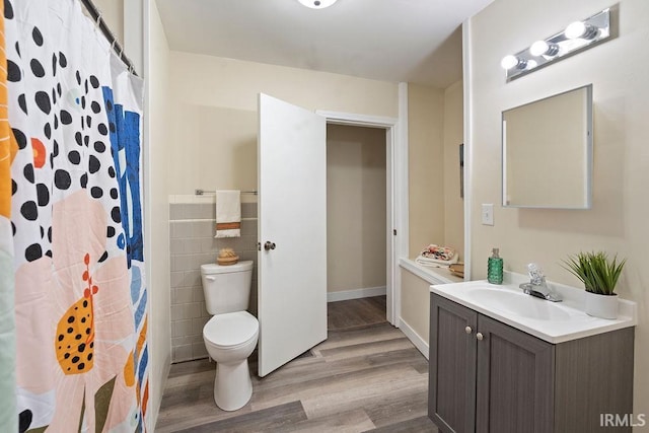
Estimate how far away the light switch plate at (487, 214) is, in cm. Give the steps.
Edge pixels: (487, 203), (488, 225)
Actual size ~ 13.7 cm
Size in pixels = sqrt((488 - 487)**2 + (225 - 203)**2) = 22 px
Focal length ~ 290 px
Distance from the camera = focal length * actual size / size in pixels = 290 * 13.7 / 22 = 180.6 cm
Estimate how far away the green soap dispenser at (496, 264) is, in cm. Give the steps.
Edge pixels: (495, 247), (495, 284)
Actual size ~ 20.6 cm
Size in pixels = 284 - 247 = 37 px
Distance from the camera = focal length * actual size / size in pixels = 290 * 20.6 / 37 = 161.5 cm
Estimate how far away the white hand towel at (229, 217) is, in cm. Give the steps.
Edge pixels: (228, 189), (228, 237)
Actual size ~ 38.0 cm
Size in pixels = 237 - 189 = 48 px
Distance from the camera = focal length * actual size / size in pixels = 290 * 38.0 / 48 = 229.6 cm
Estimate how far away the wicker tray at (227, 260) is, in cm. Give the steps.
Edge pixels: (216, 261), (239, 260)
Actual size ~ 17.5 cm
Size in pixels = sqrt((239 - 216)**2 + (261 - 260)**2) = 23 px
Distance from the camera = focal length * actual size / size in pixels = 290 * 17.5 / 23 = 220.7 cm
